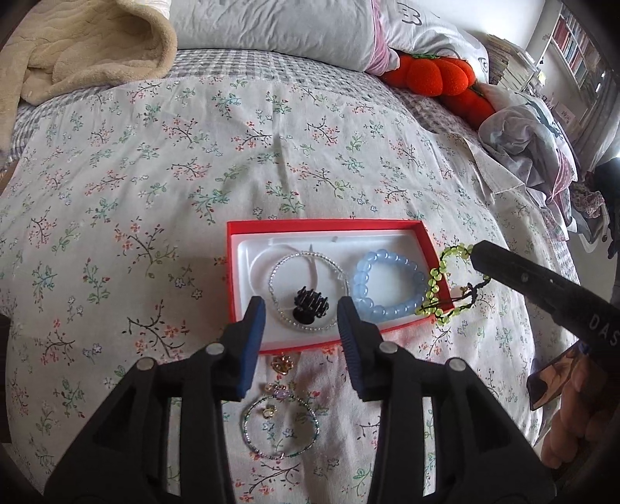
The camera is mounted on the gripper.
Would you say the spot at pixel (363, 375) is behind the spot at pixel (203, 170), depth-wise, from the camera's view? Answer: no
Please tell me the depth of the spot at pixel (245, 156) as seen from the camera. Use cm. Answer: That's 29.9 centimetres.
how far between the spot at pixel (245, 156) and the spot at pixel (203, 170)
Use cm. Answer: Just about 6.2 centimetres.
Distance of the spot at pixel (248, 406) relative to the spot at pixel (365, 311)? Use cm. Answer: That's roughly 11.9 centimetres.
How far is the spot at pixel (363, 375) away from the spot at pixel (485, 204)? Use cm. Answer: Approximately 51.5 centimetres.
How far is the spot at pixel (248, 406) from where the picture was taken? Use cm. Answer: Maybe 15.3 centimetres.
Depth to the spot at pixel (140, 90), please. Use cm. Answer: I'd estimate 26.2 centimetres.
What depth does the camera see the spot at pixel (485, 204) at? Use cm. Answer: 39.3 centimetres or so.
